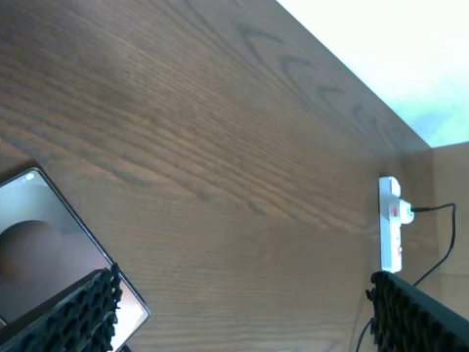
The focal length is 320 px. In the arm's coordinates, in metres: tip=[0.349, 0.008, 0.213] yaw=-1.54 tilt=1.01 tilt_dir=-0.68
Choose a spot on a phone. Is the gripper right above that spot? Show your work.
Phone: at (20, 248)
Spot straight below the gripper: (48, 264)
Error right in the image ≈ -0.020 m
Error up in the image ≈ 0.012 m
Image right, in the arm's axes = (cos(yaw), sin(yaw)) = (cos(-1.54), sin(-1.54)) = (0.031, -1.000)
Image up, in the arm's axes = (-sin(yaw), cos(yaw)) = (1.000, 0.031)
Move = error right × image right + error up × image up = -0.020 × (0.031, -1.000) + 0.012 × (1.000, 0.031) = (0.011, 0.020) m
Target = tip + move = (0.349, 0.008) + (0.011, 0.020) = (0.360, 0.028) m
Distance to move = √(0.011² + 0.020²) = 0.023 m
Lined up (within 0.02 m)? 0.023 ≥ 0.02, so no
